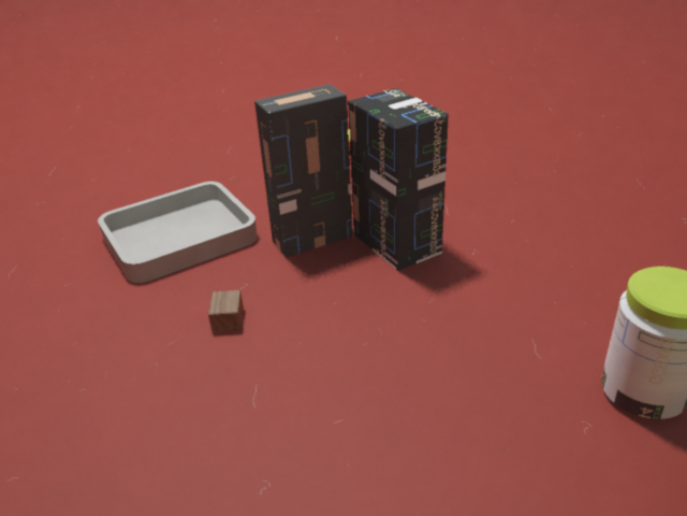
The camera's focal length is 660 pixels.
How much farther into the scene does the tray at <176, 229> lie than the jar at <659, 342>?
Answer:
The front-to-back separation from the jar at <659, 342> back to the tray at <176, 229> is 32.9 cm.
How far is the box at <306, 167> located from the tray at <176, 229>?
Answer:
The vector from the box at <306, 167> to the tray at <176, 229> has a length of 21.0 cm.
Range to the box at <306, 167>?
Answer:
The box at <306, 167> lies at roughly 71.8 cm from the camera.
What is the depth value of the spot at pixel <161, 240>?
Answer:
The range from the camera to the spot at pixel <161, 240> is 80.6 cm.
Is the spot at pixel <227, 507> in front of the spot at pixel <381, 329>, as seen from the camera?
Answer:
yes
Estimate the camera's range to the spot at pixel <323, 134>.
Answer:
Along the camera's viewing axis, the spot at pixel <323, 134> is 70.8 cm out.
